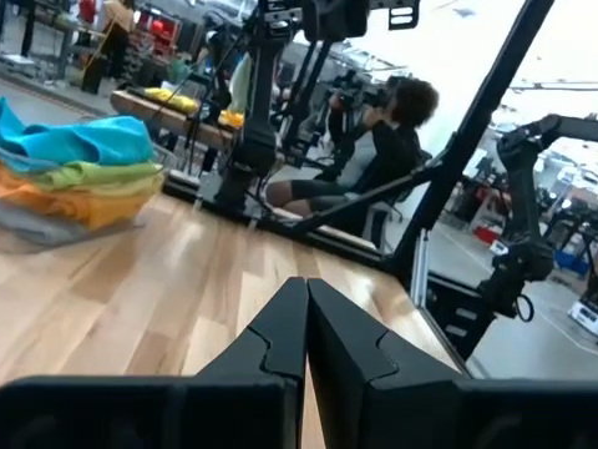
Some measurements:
Find the distance between the spot at (96, 92) and the camera. Measure in millimetres. Leave out the unit. 5072
Please give distance of the spot at (578, 357) from the spot at (161, 318). Measure in millimetres. Leave out the unit. 4277
Of the spot at (86, 256) and the spot at (94, 339), which sits deeper in the scene? spot at (86, 256)
Checking: how far is the spot at (94, 339) from the spot at (96, 92), in millimetres? Leave out the unit. 5628
I'm trying to figure out if the spot at (293, 275) or the spot at (578, 357) is closer to the camera. Which? spot at (293, 275)
Based on this photo, what's the distance between the spot at (37, 176) and the spot at (293, 275), in millimetres? Leave out the unit. 376
What's the depth of the spot at (161, 318) in this frame, in millimetres? Leave out the unit. 402
